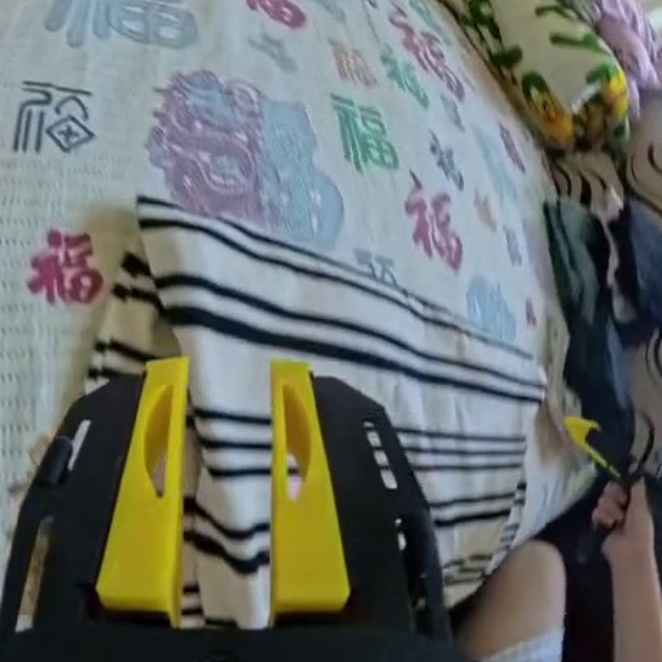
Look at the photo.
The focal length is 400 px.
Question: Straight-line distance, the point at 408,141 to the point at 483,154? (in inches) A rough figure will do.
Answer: 12

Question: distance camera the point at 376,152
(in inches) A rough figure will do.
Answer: 20

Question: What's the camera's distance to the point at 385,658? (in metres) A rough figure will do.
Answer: 0.05

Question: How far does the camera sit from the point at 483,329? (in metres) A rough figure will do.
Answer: 0.58

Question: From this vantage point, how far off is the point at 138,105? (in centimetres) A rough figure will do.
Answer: 29

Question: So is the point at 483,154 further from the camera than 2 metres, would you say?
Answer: No.

